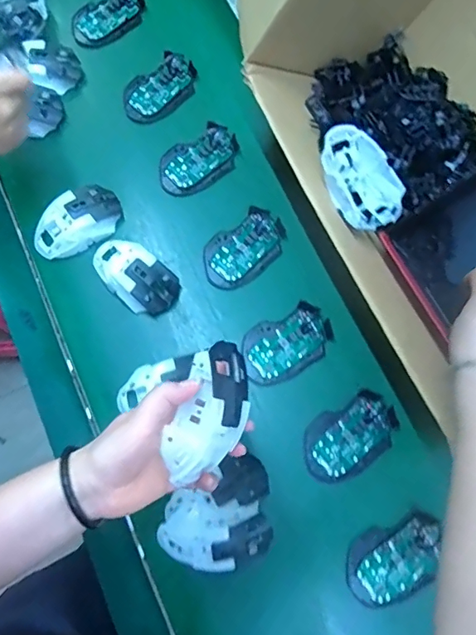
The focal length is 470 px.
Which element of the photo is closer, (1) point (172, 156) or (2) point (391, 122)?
(2) point (391, 122)

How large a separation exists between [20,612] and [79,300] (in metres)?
0.35

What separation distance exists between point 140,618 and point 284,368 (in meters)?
0.32

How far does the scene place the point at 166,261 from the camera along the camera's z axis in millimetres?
602

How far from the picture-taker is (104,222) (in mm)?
588

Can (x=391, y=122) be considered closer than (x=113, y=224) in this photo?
Yes

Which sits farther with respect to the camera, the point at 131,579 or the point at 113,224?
the point at 113,224

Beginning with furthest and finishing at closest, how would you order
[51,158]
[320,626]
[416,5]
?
[51,158], [416,5], [320,626]

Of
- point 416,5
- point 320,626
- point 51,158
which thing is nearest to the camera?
point 320,626

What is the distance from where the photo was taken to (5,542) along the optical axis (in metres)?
0.32

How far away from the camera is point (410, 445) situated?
538mm

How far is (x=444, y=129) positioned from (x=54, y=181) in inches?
19.60

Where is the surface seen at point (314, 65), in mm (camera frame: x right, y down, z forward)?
(98, -321, 600)

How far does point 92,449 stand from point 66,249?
1.071 feet

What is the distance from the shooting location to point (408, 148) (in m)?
0.52

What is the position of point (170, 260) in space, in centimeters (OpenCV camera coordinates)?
(-8.6, -7.2, 59.9)

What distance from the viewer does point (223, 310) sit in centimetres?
59.0

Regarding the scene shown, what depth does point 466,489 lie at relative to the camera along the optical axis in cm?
32.7

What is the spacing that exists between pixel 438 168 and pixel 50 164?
49.7 centimetres

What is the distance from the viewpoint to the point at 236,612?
1.739 feet

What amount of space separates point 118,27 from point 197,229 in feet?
1.11

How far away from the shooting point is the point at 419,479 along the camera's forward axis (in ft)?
1.71

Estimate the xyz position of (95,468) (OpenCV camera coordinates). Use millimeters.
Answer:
(-98, 105, 326)
